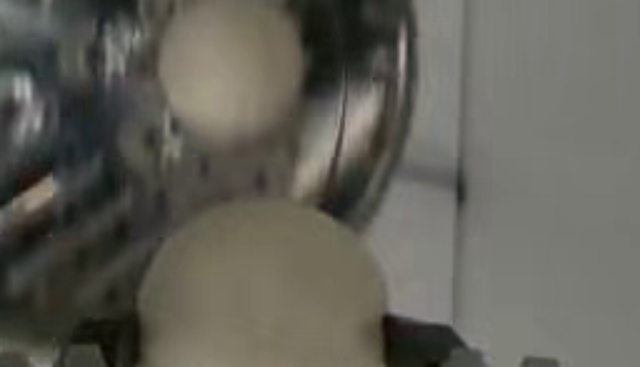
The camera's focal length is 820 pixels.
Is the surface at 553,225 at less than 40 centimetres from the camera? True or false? False
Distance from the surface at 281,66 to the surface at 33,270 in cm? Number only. 15.4
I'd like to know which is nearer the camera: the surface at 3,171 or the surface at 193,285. surface at 193,285
